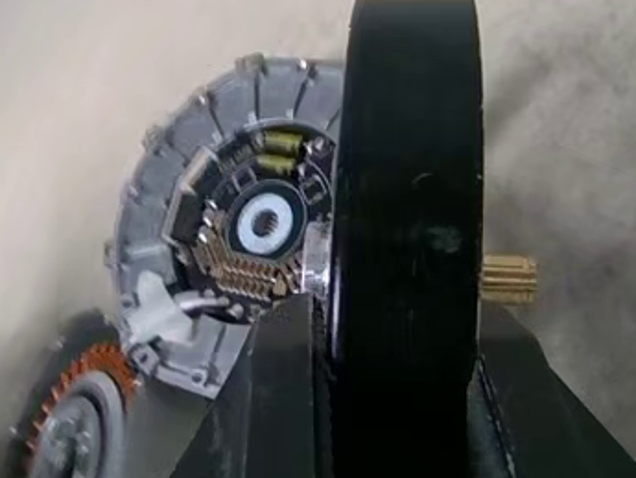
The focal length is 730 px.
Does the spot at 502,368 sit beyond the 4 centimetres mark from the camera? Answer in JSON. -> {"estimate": true}
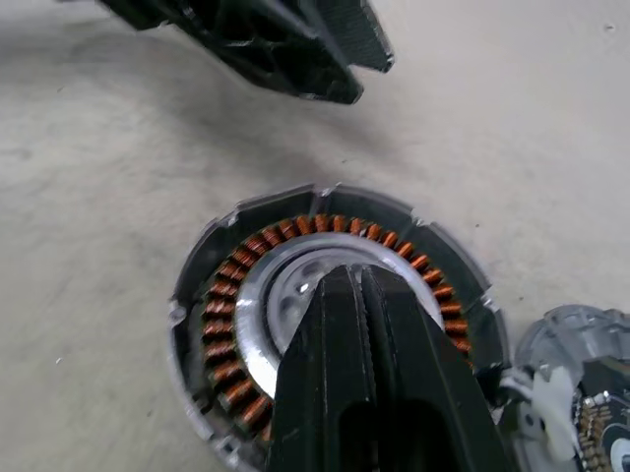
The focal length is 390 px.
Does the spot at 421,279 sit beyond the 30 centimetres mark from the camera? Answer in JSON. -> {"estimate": false}
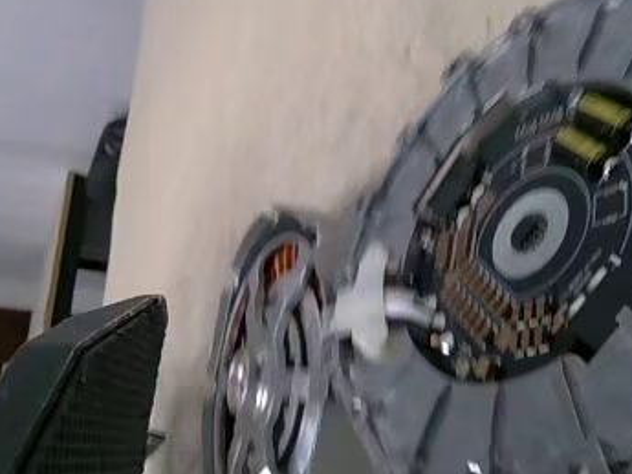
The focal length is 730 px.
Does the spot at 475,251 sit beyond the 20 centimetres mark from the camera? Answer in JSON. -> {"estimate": false}
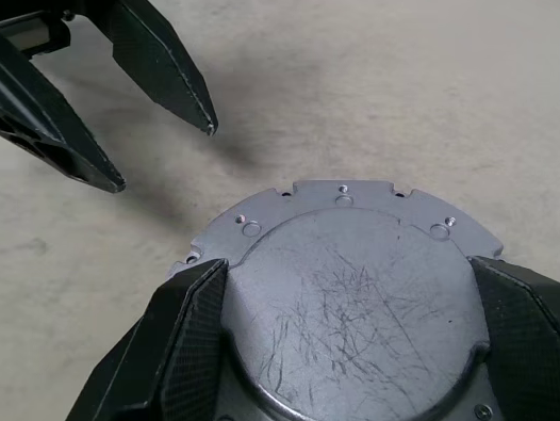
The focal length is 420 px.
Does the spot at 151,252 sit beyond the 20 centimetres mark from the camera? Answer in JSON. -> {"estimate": false}
